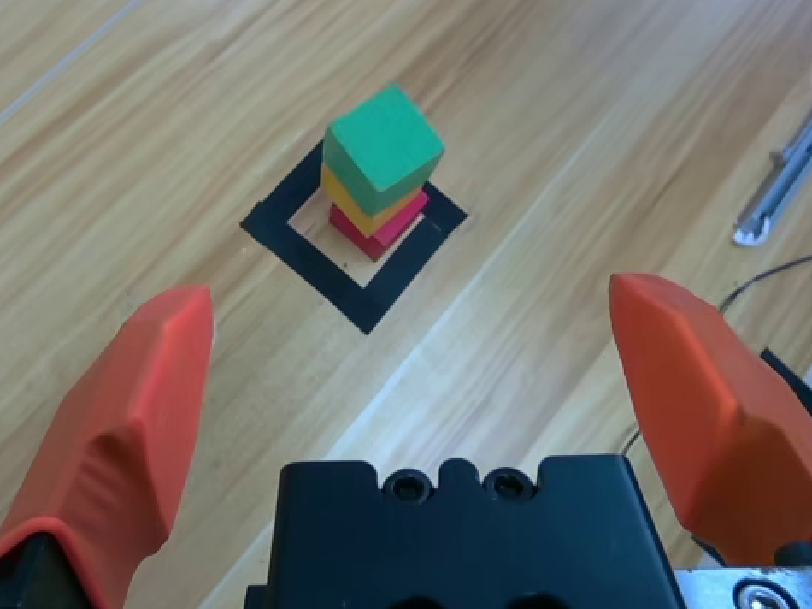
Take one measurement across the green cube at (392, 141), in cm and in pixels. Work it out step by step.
Actual size ≈ 5.0 cm
Endpoints: (341, 181), (424, 118)
Apparent size = √((424 - 341)² + (181 - 118)²) = 104 px
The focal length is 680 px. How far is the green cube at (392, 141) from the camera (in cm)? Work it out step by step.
Distance = focal length × actual size / apparent size = 680 × 5.0 / 104 = 32.7 cm
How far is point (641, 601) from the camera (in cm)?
6.5
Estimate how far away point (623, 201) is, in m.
0.448
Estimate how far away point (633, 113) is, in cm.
46.5
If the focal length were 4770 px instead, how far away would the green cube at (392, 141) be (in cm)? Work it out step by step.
Distance = focal length × actual size / apparent size = 4770 × 5.0 / 104 = 229.3 cm
